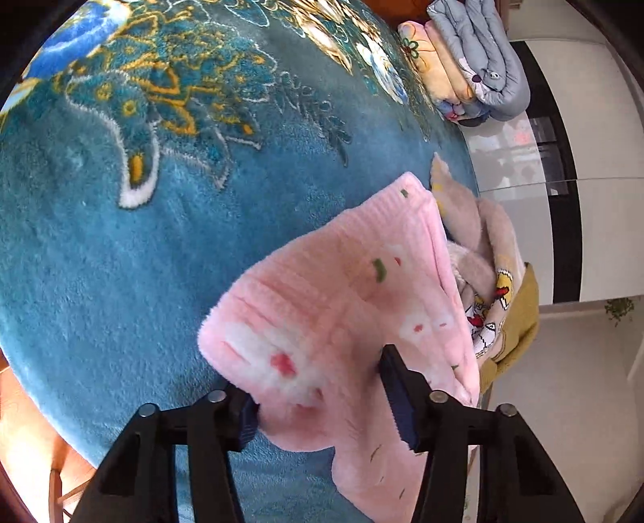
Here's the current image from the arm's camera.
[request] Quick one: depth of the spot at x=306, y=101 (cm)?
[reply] roughly 15.9 centimeters
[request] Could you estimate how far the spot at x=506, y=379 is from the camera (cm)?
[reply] roughly 212.8 centimeters
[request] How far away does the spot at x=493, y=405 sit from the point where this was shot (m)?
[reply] roughly 1.957 meters
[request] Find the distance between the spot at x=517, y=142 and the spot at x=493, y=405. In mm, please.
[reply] roughly 2467 millimeters
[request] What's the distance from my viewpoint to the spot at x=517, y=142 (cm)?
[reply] roughly 107.8 centimeters
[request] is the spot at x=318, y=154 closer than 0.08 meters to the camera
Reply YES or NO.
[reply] NO
